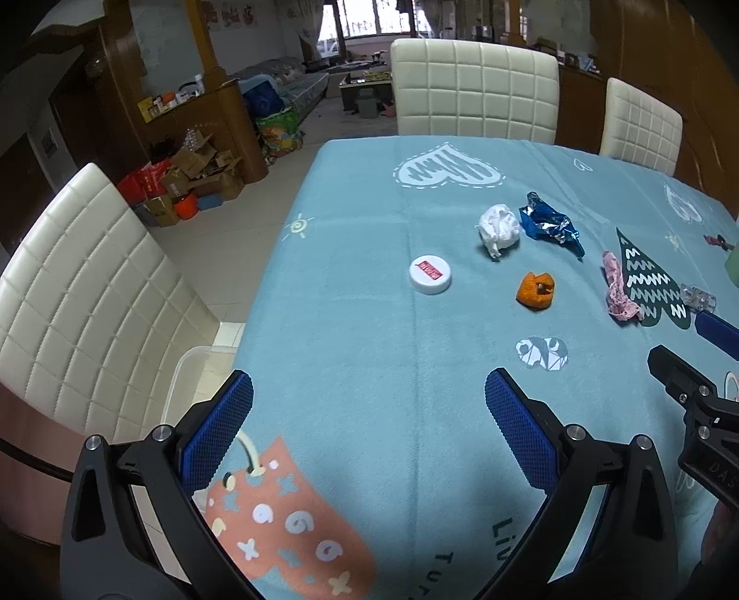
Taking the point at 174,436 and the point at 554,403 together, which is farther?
the point at 554,403

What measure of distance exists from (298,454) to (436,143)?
19.70 inches

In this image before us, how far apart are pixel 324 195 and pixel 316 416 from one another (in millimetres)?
290

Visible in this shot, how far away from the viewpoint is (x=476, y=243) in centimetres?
28.6

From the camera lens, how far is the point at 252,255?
149.7 cm

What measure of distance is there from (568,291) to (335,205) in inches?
11.61

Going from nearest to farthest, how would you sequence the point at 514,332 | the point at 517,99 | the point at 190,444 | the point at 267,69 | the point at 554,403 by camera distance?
the point at 190,444, the point at 554,403, the point at 514,332, the point at 517,99, the point at 267,69

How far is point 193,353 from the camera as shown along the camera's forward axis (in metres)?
0.418

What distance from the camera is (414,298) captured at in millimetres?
254

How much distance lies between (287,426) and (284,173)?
2.231 m

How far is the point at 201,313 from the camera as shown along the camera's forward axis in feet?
1.882

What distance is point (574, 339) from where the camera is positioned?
205mm

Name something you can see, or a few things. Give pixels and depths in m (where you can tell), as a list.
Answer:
- clear plastic bin (185, 373)
- blue patterned tablecloth (359, 220): 0.329 m
- orange peel (535, 292): 0.218 m
- round white lid (431, 274): 0.253 m
- pink wrapper (619, 291)
- white crumpled tissue (499, 226): 0.258 m

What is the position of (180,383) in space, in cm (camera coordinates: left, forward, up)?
(32.4, 39.7, -15.0)

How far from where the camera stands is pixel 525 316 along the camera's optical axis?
22.7cm

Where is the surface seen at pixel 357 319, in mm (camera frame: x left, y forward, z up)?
(10, 248, -20)

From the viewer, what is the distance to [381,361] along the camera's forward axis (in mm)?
221
